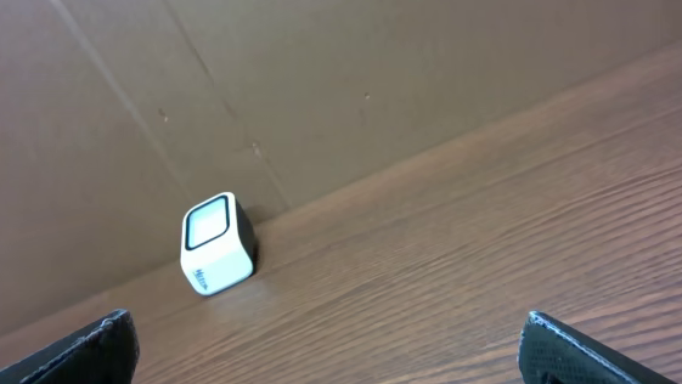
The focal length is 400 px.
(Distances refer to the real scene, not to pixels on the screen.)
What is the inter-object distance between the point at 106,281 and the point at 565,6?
0.907 metres

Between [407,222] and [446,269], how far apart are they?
0.107m

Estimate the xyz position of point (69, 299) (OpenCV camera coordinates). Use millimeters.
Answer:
(-549, 218, 776)

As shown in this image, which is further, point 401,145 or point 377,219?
point 401,145

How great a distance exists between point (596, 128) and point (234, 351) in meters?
0.490

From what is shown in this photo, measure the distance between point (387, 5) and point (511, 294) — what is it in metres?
0.414

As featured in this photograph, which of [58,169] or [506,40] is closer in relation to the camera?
[506,40]

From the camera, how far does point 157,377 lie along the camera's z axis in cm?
43.9

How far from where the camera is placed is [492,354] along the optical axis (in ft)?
0.948

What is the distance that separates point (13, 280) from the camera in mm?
758

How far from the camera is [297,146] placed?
2.084 feet

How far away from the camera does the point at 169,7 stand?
545 mm

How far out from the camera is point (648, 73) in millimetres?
532

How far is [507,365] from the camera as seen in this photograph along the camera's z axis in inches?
10.92

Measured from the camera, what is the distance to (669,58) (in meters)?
0.540

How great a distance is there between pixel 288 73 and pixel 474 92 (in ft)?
0.923

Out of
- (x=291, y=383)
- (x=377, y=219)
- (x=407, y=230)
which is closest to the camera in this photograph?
(x=291, y=383)

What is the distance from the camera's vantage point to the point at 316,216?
60.9 centimetres

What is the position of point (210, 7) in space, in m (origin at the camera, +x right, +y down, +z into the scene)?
(-0.183, -0.260, 0.545)

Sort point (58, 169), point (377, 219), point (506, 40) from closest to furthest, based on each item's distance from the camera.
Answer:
point (377, 219) < point (506, 40) < point (58, 169)

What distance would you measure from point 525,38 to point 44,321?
99.0cm

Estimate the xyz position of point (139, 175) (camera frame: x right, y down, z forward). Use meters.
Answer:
(-0.344, -0.028, 0.658)

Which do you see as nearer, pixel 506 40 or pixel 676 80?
pixel 676 80
